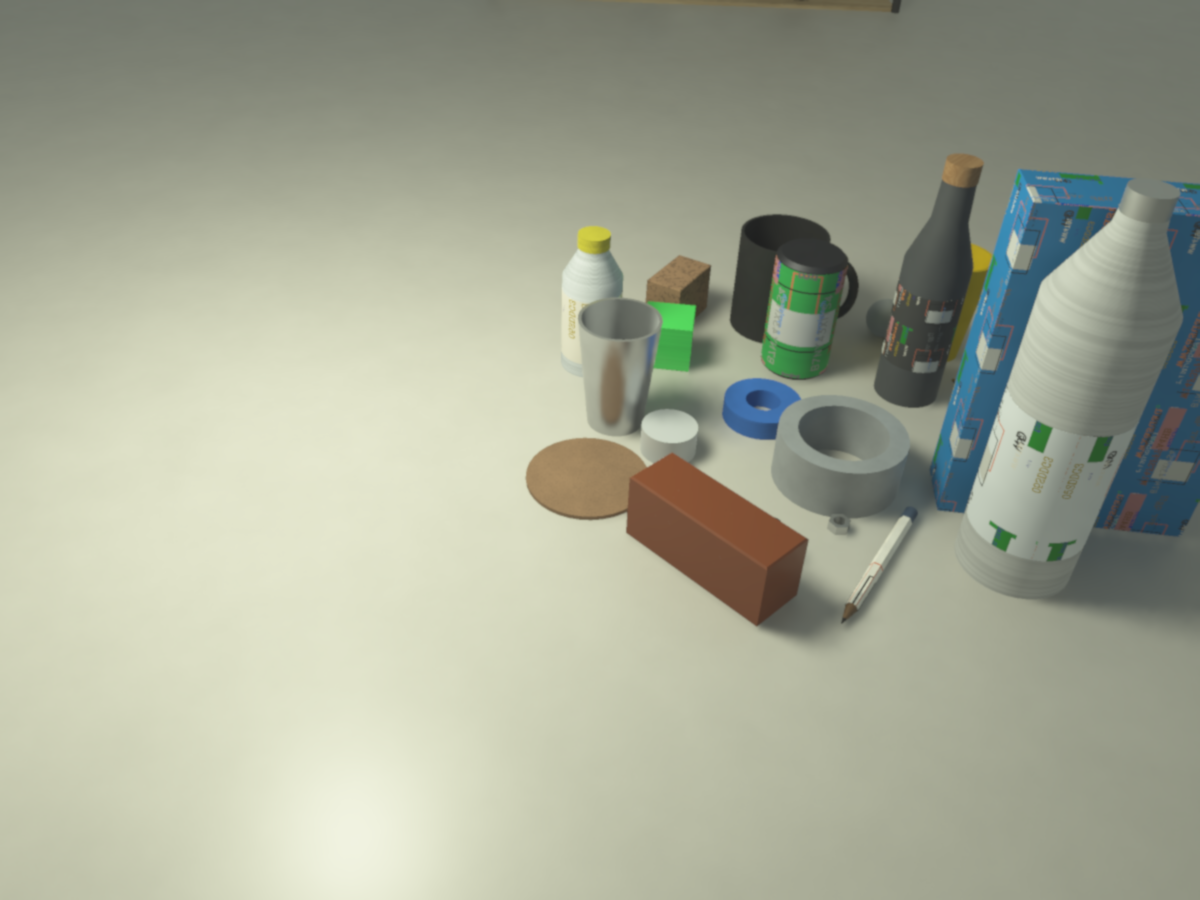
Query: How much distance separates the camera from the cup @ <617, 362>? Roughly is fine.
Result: 87 cm.
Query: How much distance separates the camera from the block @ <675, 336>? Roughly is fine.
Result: 100 cm.
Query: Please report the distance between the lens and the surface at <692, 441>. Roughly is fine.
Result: 90 cm.
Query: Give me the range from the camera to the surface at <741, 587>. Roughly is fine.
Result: 75 cm.
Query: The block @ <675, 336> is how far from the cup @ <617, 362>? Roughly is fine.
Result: 14 cm.
